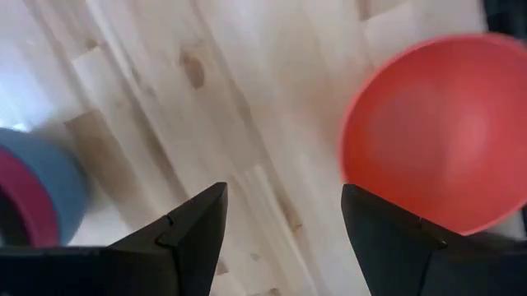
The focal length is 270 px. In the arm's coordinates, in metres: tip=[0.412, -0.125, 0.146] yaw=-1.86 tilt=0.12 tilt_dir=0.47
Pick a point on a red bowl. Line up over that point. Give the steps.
Red bowl: pixel (432, 152)
Where the gripper would land: (289, 127)
Gap right in the image ≈ 0.131 m
Gap up in the image ≈ -0.019 m
Image right, in the arm's axes = (cos(yaw), sin(yaw)) = (cos(-1.86), sin(-1.86)) = (-0.285, -0.958)
Image up, in the arm's axes = (-sin(yaw), cos(yaw)) = (0.958, -0.285)
Move = gap right * image right + gap up * image up = 0.131 * (-0.285, -0.958) + (-0.019) * (0.958, -0.285) = (-0.056, -0.120) m
Target = tip + move = (0.412, -0.125) + (-0.056, -0.120) = (0.356, -0.245) m
Length of the move = sqrt((-0.056)^2 + (-0.120)^2) = 0.132 m
Lined up to begin with (within 0.02 m)? 0.132 >= 0.02, so no
